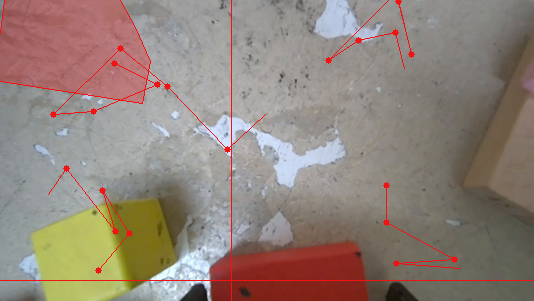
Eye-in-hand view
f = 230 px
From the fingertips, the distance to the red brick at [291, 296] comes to 0.8 centimeters.
